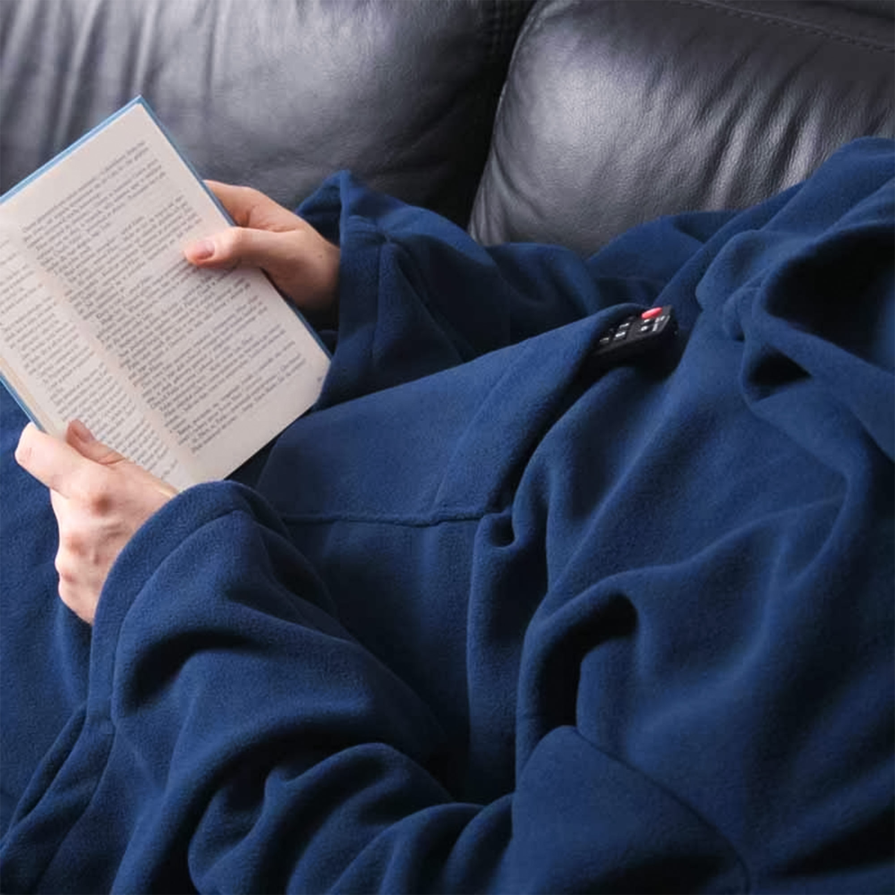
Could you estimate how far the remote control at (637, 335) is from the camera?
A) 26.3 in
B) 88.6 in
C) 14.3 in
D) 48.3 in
D
